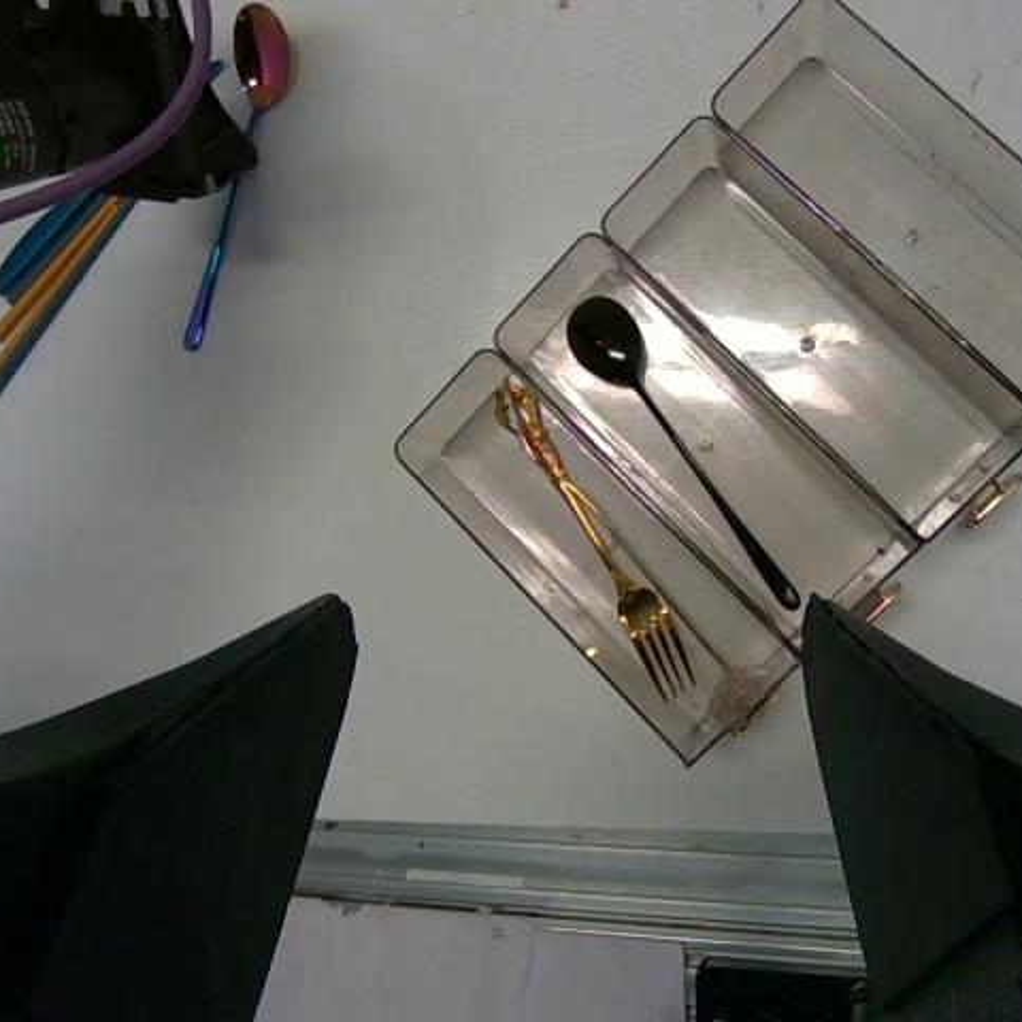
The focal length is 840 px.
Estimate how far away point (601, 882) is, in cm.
49.4
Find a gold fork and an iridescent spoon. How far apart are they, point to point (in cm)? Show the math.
Gold fork: at (646, 618), depth ≈ 47.6 cm
Iridescent spoon: at (262, 58), depth ≈ 48.9 cm
Offset across the image ≈ 40.0 cm
Depth offset = 48.9 - 47.6 = 1.3 cm
Straight-line distance = sqrt(offset across the image^2 + depth offset^2) = sqrt(40.0^2 + 1.3^2) = 40.0 cm
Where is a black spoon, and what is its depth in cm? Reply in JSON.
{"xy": [603, 331], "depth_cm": 47.7}
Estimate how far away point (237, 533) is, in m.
0.528
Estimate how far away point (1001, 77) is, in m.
0.436
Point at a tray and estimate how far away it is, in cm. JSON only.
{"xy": [456, 452], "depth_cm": 49.9}
